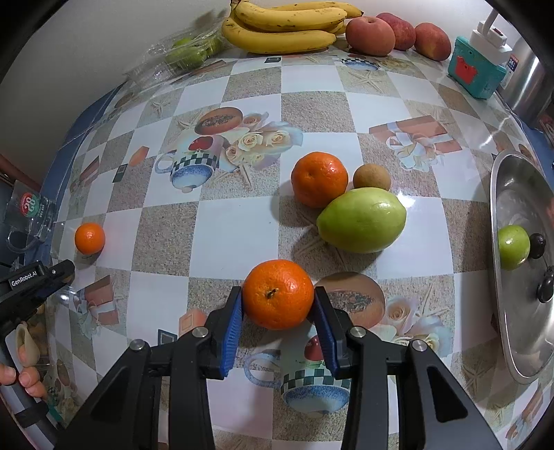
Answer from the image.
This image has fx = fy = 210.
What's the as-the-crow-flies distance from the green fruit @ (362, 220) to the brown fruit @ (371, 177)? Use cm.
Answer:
Straight line: 3.9 cm.
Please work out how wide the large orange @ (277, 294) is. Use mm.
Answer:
38 mm wide.
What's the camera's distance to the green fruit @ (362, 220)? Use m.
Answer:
The green fruit @ (362, 220) sits about 0.106 m away.
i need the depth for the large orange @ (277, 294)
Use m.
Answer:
It's 0.102 m away.
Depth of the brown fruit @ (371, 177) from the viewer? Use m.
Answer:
Somewhere near 0.125 m.
